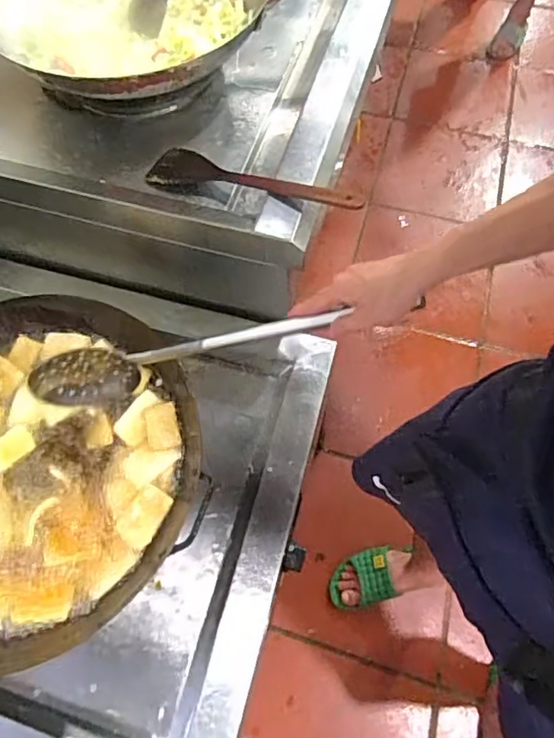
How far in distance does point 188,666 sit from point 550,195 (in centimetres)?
75.3

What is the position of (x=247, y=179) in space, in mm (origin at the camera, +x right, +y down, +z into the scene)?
(-43, -296, 835)

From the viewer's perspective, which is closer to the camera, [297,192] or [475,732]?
[297,192]

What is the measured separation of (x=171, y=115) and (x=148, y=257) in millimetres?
257

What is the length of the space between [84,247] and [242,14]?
0.509 meters

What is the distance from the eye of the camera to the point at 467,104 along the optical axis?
1977 mm

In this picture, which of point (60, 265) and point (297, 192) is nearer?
point (297, 192)

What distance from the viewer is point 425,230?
1784 millimetres

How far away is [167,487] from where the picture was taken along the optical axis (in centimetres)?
83.1

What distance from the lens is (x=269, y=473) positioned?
3.051 ft

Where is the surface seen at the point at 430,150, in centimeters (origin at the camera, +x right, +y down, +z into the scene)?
(55.0, -79.2, 191.9)

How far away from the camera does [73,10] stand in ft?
3.037

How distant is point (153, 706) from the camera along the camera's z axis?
835mm

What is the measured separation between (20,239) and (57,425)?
403 millimetres

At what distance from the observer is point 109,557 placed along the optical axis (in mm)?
806

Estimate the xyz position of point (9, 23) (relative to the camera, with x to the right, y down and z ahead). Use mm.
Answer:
(-438, -571, 850)

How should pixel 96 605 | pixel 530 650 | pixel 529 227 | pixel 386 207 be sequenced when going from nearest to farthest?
pixel 529 227, pixel 530 650, pixel 96 605, pixel 386 207

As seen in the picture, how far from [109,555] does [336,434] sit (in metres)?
0.801

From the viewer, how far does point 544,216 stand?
1.534ft

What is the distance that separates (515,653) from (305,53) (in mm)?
1020

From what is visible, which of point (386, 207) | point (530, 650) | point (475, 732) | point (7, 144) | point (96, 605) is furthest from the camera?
point (386, 207)

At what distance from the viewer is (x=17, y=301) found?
0.873m
